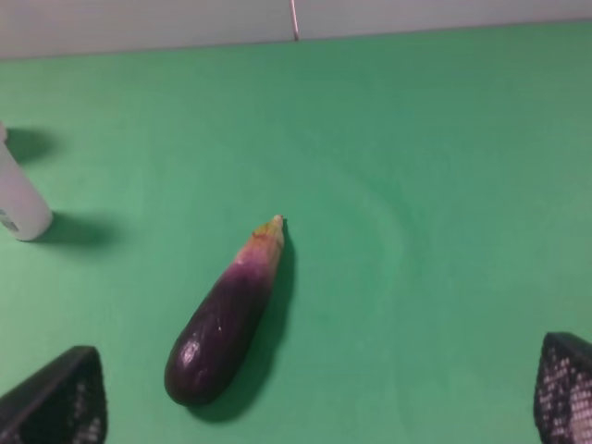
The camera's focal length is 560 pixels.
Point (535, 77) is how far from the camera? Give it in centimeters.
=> approx. 58.9 cm
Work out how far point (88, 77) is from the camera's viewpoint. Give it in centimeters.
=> approx. 68.5 cm
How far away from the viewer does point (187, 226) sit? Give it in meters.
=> approx. 0.498 m
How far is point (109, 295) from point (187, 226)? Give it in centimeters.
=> approx. 8.9 cm
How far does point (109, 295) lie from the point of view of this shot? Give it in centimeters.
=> approx. 45.6 cm
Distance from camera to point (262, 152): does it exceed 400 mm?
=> yes
